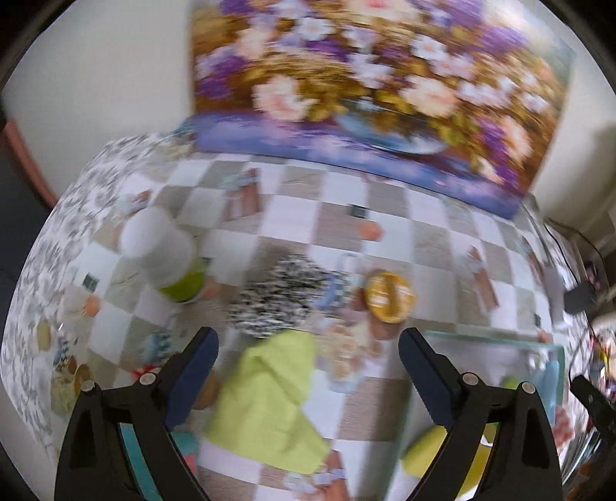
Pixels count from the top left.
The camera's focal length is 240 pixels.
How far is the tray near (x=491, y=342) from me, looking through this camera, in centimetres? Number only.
20.1
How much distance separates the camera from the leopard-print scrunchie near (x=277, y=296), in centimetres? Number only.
21.2
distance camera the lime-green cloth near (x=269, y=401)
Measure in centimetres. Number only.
18.7
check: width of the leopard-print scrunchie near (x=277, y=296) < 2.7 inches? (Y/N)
Y
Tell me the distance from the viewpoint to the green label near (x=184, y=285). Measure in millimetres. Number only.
196
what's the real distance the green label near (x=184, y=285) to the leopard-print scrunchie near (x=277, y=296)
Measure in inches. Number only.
3.5
